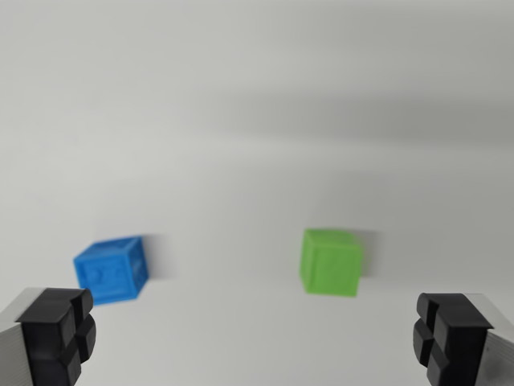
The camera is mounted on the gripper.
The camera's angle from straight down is 11°.
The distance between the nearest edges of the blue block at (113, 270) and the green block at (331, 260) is 6.6 inches.
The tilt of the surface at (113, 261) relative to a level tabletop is 1°.
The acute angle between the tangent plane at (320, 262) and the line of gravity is 88°.
